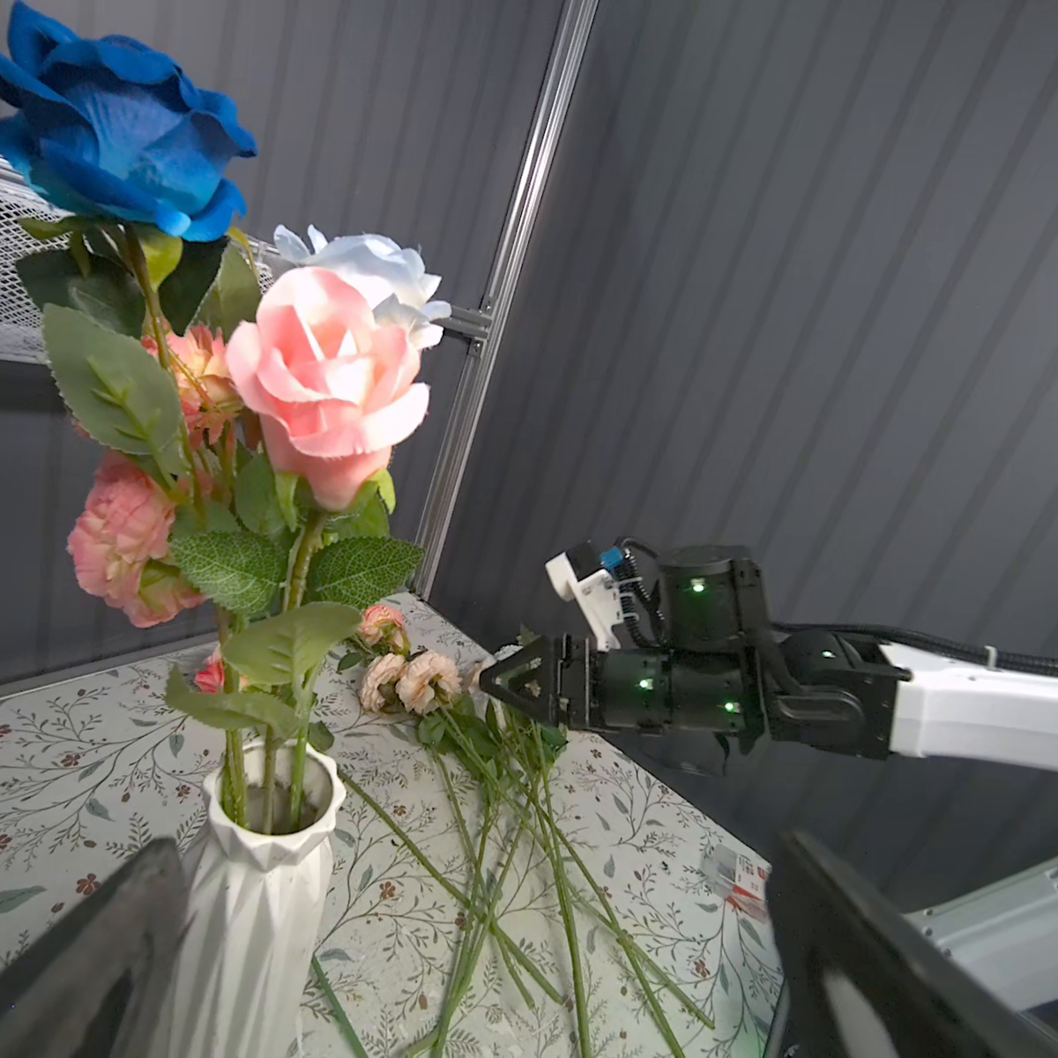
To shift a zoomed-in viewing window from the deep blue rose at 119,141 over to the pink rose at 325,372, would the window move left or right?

Right.

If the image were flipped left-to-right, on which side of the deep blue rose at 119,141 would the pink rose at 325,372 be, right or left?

Left.

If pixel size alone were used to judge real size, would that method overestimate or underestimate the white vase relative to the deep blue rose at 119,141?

Underestimate.

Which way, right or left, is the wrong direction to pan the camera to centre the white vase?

Right.

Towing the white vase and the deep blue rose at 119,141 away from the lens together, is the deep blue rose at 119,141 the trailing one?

Yes.

